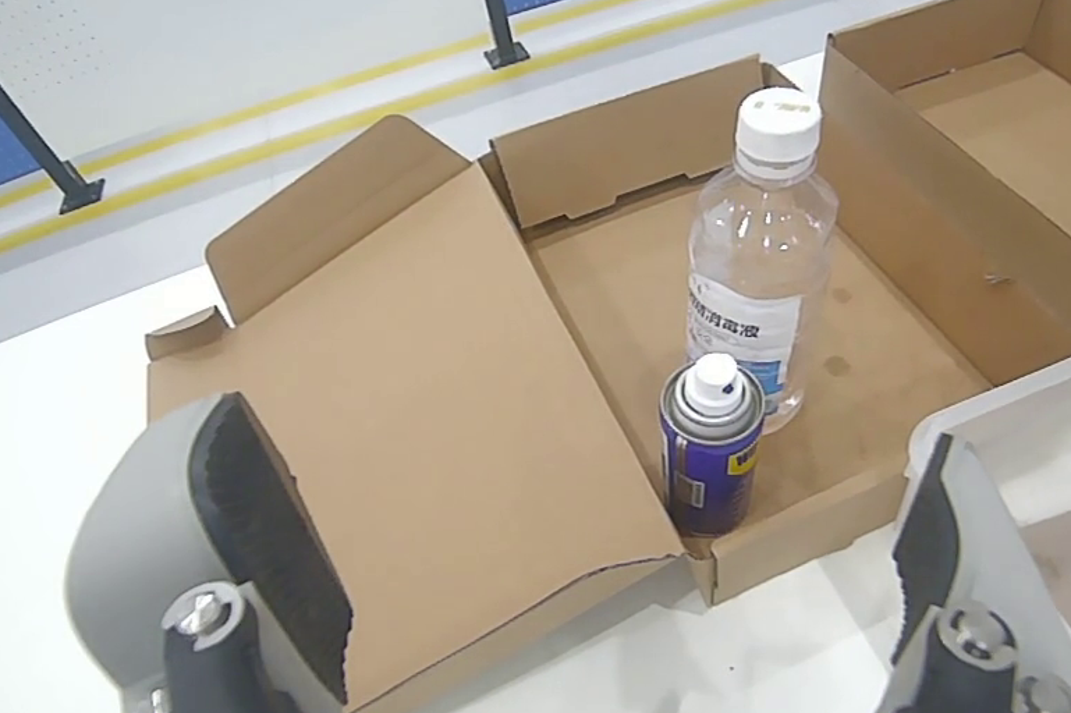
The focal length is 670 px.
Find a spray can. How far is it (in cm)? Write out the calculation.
Position in the image: (712, 407)
Edges: (663, 445), (756, 445)
Size in pixels = 756 − 663 = 93 px
True size ≈ 3.9 cm
Depth = focal length × true size ÷ size in pixels = 670 × 3.9 ÷ 93 = 28.1 cm
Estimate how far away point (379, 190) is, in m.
0.436
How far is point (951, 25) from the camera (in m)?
0.512
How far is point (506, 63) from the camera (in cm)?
218.0
